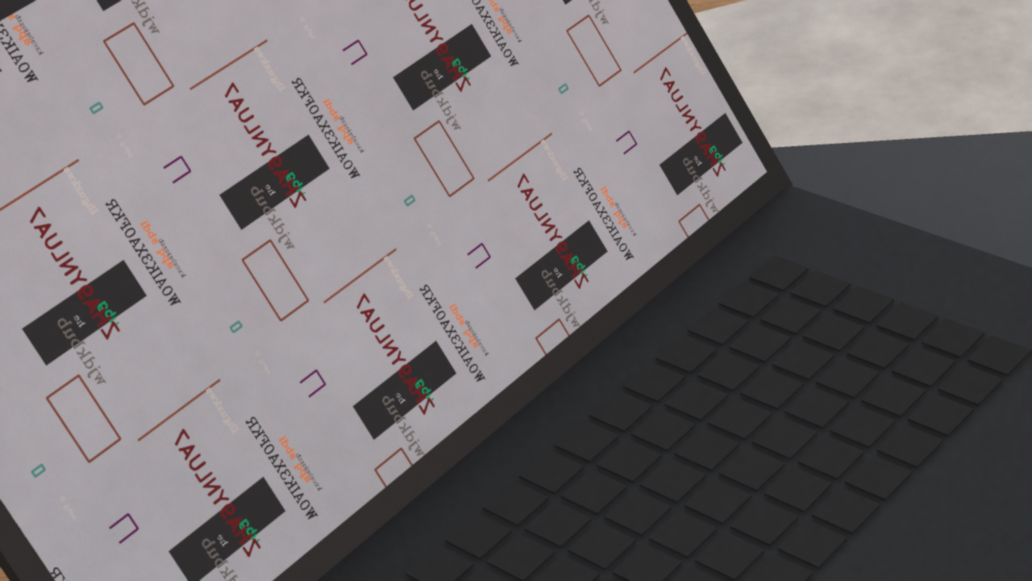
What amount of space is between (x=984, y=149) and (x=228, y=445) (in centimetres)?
35.5

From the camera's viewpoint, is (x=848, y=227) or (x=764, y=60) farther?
(x=764, y=60)

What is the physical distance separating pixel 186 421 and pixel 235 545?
0.142 feet

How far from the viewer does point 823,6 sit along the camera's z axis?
1.71 m

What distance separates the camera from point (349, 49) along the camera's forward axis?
0.77 metres

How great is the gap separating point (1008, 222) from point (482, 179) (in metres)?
0.21

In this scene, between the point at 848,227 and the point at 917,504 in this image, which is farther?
the point at 848,227

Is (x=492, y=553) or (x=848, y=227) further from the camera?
(x=848, y=227)

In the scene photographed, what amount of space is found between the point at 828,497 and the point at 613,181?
16.2 cm

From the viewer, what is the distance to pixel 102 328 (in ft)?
2.29

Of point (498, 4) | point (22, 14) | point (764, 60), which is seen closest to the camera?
point (22, 14)

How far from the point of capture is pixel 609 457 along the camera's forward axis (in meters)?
0.76

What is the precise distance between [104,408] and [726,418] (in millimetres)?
215

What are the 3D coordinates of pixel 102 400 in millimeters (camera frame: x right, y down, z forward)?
(-130, 35, 695)

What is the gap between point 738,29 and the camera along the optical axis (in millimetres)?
1694

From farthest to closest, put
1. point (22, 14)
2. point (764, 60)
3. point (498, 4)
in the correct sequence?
point (764, 60), point (498, 4), point (22, 14)

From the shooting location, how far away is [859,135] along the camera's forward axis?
155.3cm

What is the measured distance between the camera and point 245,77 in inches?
29.28

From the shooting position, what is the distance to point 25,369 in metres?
0.68

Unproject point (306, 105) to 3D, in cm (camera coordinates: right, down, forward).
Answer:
(-7.2, -6.4, 75.5)

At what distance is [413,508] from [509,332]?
0.08 metres

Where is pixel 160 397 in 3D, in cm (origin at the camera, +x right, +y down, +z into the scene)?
(-11.4, 3.4, 70.6)

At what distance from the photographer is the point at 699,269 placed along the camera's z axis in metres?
0.84
